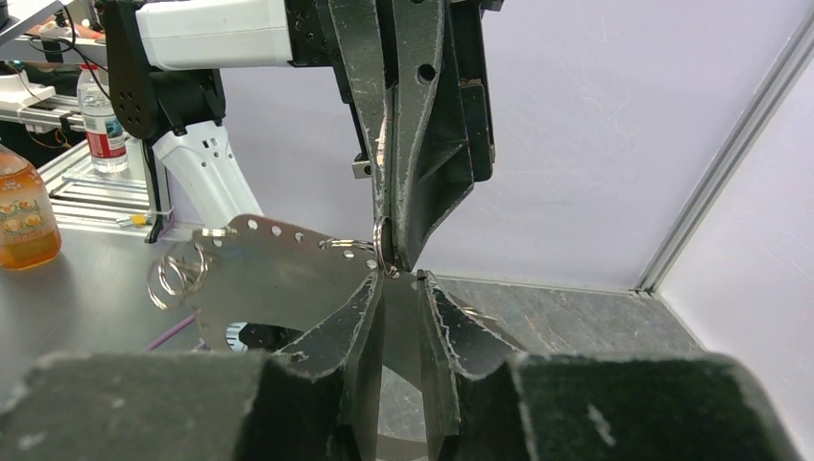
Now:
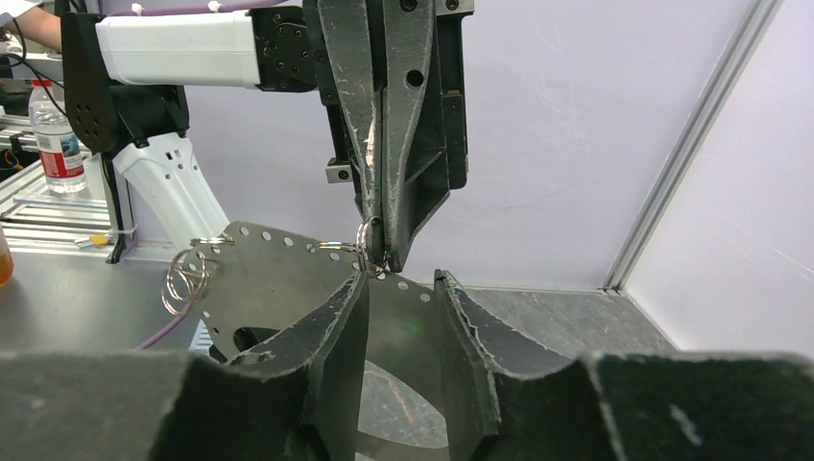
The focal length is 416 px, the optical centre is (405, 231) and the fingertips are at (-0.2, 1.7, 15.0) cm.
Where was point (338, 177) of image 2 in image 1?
[364, 172]
